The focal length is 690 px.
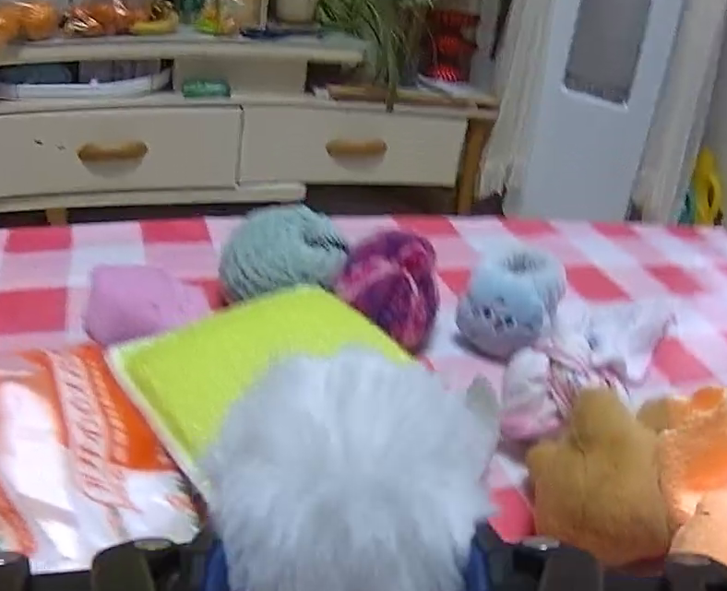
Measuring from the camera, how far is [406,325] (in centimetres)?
38.4

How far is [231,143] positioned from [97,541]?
50.43 inches

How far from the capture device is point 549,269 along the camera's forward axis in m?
0.441

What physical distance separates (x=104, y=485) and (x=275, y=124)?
1.278 metres

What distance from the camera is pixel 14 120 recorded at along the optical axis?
120.4 centimetres

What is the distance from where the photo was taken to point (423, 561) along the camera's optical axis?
4.56 inches

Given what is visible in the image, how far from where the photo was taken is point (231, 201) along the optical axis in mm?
1456

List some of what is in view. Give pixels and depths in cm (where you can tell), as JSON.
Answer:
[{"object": "brown plush", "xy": [595, 481], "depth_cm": 25.7}, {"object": "green sponge", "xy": [254, 352]}, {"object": "white fur pompom", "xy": [346, 500], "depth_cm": 12.1}]

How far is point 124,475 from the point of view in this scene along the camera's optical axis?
22.3 centimetres

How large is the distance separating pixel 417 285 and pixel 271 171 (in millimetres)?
1126

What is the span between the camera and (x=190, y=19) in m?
1.378

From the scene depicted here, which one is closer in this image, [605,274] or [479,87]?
[605,274]

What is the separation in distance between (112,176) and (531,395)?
1.204 m

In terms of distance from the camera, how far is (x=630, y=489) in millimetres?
248

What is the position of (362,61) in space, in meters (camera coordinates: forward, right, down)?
(1.459, -0.002, -0.517)

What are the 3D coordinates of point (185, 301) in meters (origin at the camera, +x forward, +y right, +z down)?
(0.371, -0.097, 0.003)

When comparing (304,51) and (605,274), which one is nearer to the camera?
(605,274)

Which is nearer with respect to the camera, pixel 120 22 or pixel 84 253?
pixel 84 253
